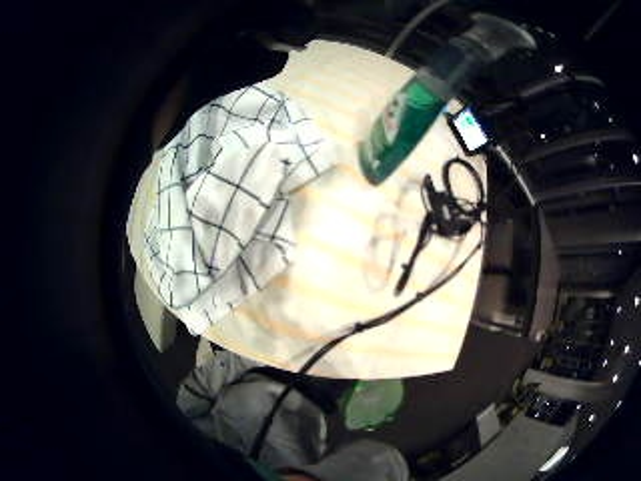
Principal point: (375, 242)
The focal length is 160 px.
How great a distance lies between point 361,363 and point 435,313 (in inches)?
7.11

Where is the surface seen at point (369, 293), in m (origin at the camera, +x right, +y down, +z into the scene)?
(-0.010, 0.080, 0.251)

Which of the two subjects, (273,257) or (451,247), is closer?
(273,257)

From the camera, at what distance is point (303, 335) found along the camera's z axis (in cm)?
20.8

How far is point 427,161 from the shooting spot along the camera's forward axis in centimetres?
31.6

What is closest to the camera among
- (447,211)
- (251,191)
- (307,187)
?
(251,191)

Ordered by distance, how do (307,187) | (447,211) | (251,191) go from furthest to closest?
(447,211), (307,187), (251,191)

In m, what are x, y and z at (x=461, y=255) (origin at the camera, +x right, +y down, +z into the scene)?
(0.192, 0.029, 0.335)

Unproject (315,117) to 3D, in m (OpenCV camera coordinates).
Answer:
(-0.109, -0.227, 0.227)

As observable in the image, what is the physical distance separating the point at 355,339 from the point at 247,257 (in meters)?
0.213

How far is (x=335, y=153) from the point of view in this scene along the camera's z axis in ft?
0.785

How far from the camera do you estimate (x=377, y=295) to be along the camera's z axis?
0.256 metres

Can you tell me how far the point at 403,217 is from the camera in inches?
11.10

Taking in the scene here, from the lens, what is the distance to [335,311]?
0.754 ft

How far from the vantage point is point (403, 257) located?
0.909 feet

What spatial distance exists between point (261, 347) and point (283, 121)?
37.5 centimetres

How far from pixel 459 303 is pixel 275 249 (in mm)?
393

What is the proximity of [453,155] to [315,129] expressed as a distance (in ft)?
1.092

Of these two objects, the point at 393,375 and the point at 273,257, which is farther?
the point at 393,375

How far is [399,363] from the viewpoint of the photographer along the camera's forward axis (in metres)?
0.277

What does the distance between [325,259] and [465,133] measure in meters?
0.467

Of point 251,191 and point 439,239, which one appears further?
point 439,239

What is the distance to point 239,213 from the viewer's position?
15.0 centimetres
